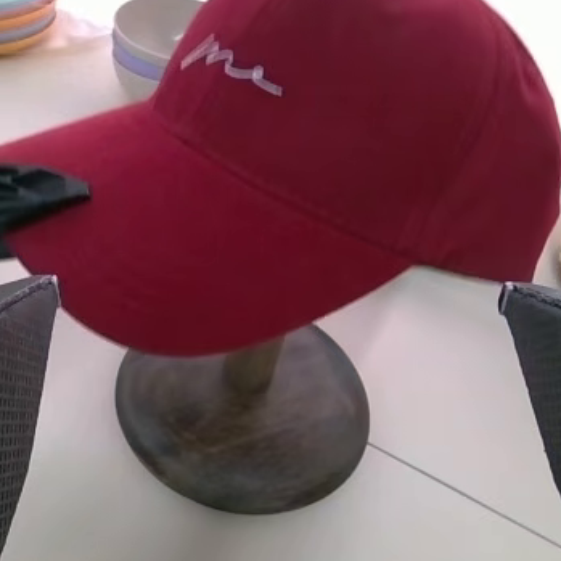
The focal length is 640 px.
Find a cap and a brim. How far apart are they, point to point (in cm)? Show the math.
Cap: pixel (348, 127), depth: about 21.6 cm
Brim: pixel (184, 261), depth: about 21.0 cm
Gap across the image: about 7.2 cm
Depth gap = 21.6 - 21.0 = 0.6 cm
Distance = sqrt(gap across the image^2 + depth gap^2) = sqrt(7.2^2 + 0.6^2) = 7.2 cm
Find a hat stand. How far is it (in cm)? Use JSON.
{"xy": [254, 429], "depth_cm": 34.6}
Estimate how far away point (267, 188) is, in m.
0.224
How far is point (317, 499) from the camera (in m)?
0.330
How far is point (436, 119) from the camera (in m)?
0.213
